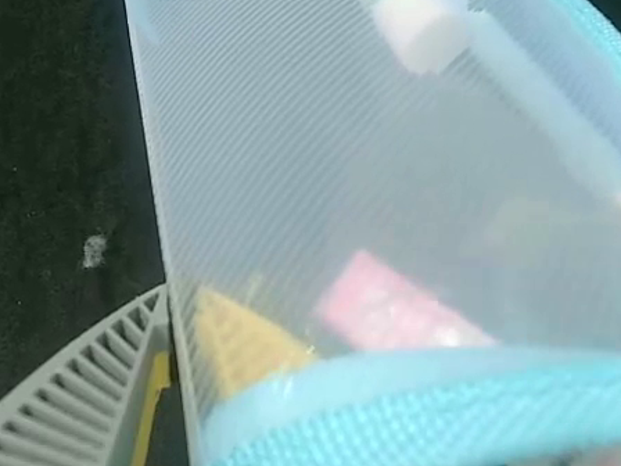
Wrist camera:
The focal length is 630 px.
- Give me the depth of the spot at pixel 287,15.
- Around 0.210 m.
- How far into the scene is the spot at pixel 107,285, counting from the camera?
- Around 0.255 m.
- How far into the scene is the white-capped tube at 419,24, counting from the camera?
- Around 0.203 m.
